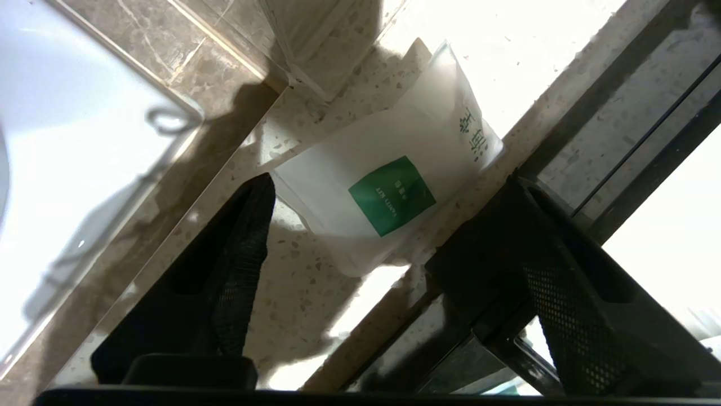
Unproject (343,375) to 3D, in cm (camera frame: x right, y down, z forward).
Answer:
(-0.9, 8.5, 18.4)

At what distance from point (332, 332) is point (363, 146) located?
9.5 centimetres

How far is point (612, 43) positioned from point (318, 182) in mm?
149

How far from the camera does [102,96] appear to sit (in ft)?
1.177

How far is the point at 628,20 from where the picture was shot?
165 mm

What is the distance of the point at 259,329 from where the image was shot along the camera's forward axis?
176 millimetres

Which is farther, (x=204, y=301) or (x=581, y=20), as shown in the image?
(x=581, y=20)

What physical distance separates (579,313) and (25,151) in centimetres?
48.0

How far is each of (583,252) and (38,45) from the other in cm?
47.4

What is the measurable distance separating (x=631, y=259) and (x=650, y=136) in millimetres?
39

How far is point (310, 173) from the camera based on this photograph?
0.459ft

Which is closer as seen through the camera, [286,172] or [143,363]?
[143,363]

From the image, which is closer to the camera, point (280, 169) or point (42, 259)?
point (280, 169)

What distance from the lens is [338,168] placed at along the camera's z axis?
0.463ft

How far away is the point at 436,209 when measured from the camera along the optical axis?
16.0 centimetres

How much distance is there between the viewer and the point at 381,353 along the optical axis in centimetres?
17.9

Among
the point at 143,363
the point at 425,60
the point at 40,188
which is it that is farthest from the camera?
the point at 40,188

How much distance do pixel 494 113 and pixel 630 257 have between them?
8.3 cm

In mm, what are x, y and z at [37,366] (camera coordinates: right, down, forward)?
(-375, 185, 418)

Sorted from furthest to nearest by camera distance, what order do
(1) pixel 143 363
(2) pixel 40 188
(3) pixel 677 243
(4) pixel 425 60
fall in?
1. (2) pixel 40 188
2. (4) pixel 425 60
3. (3) pixel 677 243
4. (1) pixel 143 363

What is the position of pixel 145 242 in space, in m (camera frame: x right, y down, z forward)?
(-0.250, 0.040, 0.418)

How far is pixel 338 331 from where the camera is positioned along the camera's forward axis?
181mm

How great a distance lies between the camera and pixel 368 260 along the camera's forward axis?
0.168 meters
